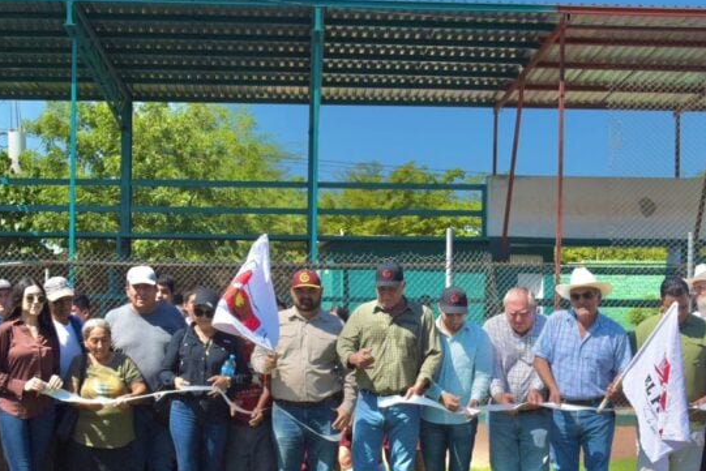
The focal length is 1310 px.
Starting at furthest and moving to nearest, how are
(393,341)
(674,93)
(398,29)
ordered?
1. (674,93)
2. (398,29)
3. (393,341)

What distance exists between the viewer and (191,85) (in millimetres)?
22954

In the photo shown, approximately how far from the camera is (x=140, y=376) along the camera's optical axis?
10.1 m

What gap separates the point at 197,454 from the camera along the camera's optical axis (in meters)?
9.87

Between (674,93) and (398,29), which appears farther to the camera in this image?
(674,93)

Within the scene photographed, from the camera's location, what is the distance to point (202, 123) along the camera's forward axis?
163ft

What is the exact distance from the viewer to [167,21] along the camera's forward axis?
19051 millimetres

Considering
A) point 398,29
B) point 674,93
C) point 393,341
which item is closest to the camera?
point 393,341

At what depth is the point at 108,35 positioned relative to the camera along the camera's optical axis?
779 inches

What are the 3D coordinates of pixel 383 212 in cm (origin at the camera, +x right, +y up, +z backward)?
(56, 44, -2466)

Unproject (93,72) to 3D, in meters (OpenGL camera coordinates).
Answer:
(-4.04, 2.53, -20.49)

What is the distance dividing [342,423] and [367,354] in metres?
0.56

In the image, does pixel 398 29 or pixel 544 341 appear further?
pixel 398 29

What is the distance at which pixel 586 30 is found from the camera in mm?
18659

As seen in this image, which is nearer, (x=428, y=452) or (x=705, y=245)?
(x=428, y=452)

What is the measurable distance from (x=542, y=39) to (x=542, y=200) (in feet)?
13.9

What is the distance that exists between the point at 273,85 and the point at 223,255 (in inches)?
301

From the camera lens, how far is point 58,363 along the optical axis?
9.83 metres

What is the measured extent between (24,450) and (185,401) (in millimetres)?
1239

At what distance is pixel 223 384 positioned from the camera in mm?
9861

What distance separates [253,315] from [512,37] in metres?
10.8

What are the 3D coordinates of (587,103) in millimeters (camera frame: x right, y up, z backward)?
(4215, 2360, -23624)

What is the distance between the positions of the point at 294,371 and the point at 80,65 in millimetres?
12692
